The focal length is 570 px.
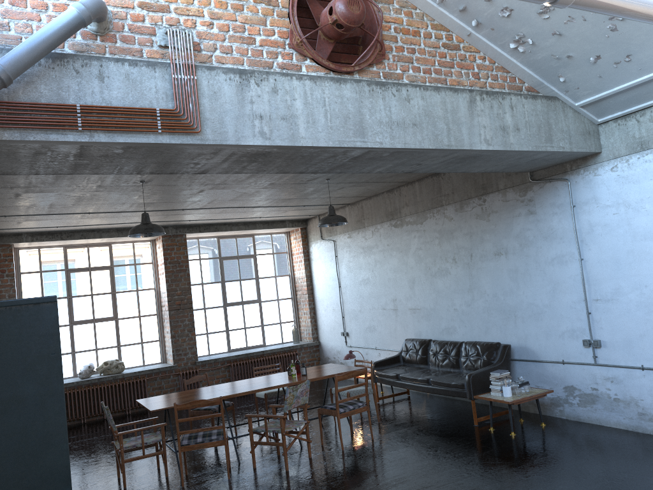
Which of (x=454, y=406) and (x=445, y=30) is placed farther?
(x=454, y=406)

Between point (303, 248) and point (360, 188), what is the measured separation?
4.06 m

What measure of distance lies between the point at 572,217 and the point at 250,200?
218 inches

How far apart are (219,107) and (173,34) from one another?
2.31ft

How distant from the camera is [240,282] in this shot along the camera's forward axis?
557 inches

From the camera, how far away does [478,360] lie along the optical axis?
28.0ft

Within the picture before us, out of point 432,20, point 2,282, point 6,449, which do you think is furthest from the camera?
point 2,282

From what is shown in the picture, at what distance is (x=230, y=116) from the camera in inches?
187

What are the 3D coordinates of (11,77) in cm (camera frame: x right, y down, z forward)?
(-212, -113, 382)

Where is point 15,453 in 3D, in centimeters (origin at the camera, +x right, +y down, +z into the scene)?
(-181, 122, 329)

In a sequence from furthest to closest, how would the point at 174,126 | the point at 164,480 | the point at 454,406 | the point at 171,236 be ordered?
1. the point at 171,236
2. the point at 454,406
3. the point at 164,480
4. the point at 174,126

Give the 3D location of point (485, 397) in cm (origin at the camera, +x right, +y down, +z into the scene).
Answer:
(213, 203, 756)

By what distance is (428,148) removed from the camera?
570cm

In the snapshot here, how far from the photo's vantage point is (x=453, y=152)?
6.04 metres

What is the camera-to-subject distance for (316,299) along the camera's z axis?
46.1 feet

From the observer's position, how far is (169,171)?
5415 mm

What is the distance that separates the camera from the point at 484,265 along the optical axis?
889 cm

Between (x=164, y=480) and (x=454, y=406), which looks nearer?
(x=164, y=480)

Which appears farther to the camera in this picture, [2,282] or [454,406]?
[2,282]

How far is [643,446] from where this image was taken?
20.7ft

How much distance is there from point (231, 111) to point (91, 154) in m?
1.18

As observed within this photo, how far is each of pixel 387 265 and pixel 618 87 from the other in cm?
577

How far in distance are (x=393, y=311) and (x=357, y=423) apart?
9.55ft
